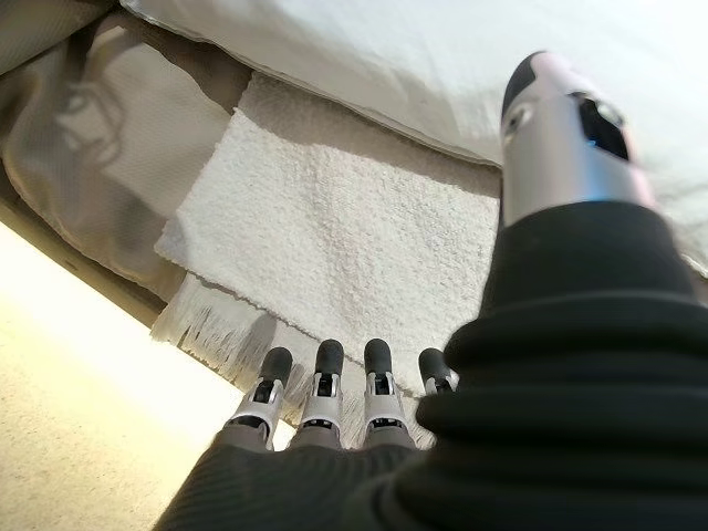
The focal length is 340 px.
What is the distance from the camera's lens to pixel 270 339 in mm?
265

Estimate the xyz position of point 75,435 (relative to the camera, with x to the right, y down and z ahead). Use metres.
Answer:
(-0.312, 0.180, 0.377)

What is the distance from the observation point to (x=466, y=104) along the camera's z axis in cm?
22.2

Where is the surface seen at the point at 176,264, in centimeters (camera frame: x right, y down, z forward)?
(-14.1, -0.6, 26.8)

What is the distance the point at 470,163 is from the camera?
0.256m

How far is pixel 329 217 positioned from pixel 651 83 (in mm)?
258

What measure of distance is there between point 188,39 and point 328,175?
0.160 meters

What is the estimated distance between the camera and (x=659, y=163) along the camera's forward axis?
0.798ft

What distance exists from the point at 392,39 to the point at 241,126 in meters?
0.130

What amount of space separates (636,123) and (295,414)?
1.087ft

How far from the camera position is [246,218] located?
26.8 cm

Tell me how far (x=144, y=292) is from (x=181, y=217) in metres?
0.082

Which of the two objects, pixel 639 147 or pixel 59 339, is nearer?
pixel 639 147

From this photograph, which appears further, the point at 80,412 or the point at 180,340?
the point at 80,412

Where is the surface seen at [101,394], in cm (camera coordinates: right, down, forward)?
(-30.4, 14.5, 40.7)

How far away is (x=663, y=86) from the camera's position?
0.254 metres

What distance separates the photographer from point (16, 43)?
241 millimetres

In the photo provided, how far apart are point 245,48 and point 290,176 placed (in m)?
0.089

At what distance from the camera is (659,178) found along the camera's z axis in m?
0.244

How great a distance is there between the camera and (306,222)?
0.268 m

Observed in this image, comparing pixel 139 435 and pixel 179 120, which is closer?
pixel 179 120
